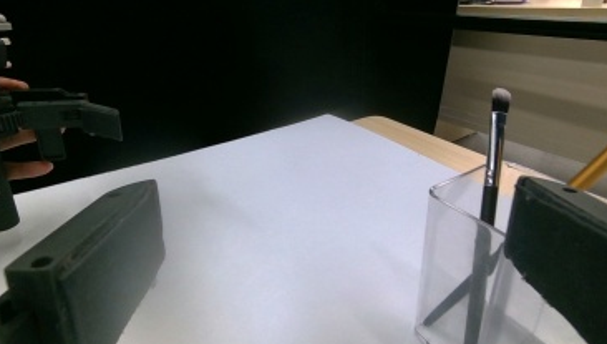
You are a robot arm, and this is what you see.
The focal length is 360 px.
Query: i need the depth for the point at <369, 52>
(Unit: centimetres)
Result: 100.1 cm
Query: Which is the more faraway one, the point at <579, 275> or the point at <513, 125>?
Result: the point at <513, 125>
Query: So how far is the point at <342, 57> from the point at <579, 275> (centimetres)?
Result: 94.0 cm
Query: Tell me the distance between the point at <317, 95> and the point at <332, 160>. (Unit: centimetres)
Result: 53.6 cm
